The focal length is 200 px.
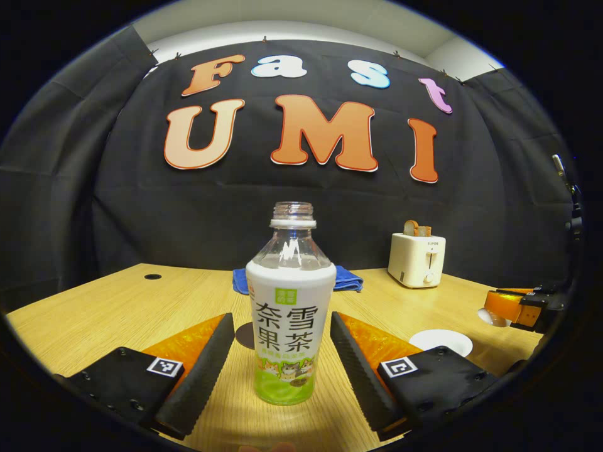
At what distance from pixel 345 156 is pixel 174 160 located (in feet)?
2.190

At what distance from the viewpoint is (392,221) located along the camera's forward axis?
76.7 cm

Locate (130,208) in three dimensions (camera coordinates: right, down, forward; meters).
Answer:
(-0.721, -0.089, 0.621)

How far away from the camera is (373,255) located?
29.86 inches

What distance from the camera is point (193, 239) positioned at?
68.0 centimetres

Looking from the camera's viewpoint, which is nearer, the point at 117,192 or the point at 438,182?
the point at 117,192

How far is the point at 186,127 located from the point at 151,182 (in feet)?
0.995

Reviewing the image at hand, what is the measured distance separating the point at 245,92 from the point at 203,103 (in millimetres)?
193

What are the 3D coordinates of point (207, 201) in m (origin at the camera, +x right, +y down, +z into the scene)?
(-0.345, -0.106, 0.679)

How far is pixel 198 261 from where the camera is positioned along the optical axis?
2.252ft

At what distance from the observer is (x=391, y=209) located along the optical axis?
0.763 metres

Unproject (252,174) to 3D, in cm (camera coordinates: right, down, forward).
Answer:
(-17.5, -21.3, 68.5)

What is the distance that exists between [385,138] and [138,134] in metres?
1.127

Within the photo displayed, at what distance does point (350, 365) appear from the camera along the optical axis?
3.65 inches

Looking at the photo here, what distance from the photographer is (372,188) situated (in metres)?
0.739

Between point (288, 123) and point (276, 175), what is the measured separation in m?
0.239

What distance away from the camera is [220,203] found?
68.5 centimetres

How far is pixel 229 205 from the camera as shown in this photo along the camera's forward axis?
0.691 metres

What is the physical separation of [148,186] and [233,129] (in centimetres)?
43.9
